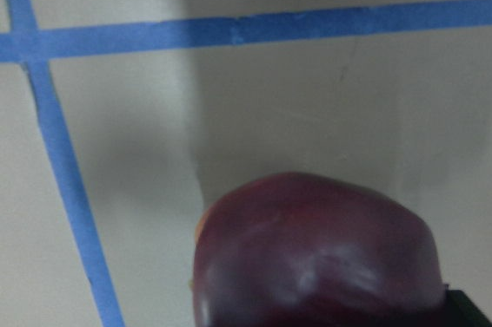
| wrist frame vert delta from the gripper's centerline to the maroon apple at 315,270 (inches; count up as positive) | 0.9 |
